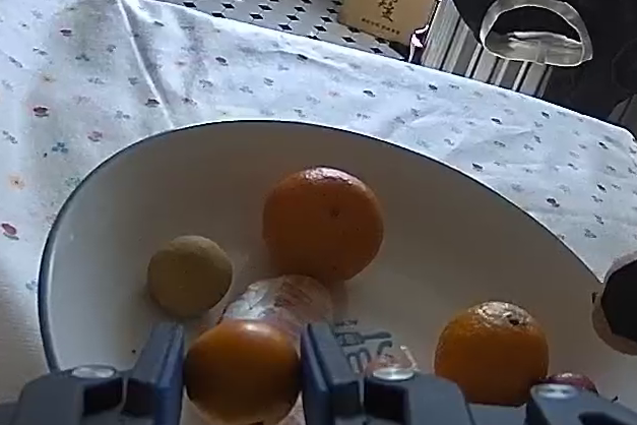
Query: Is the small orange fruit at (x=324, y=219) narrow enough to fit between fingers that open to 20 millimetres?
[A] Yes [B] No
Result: B
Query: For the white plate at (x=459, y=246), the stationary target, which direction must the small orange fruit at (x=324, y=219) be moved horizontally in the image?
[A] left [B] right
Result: B
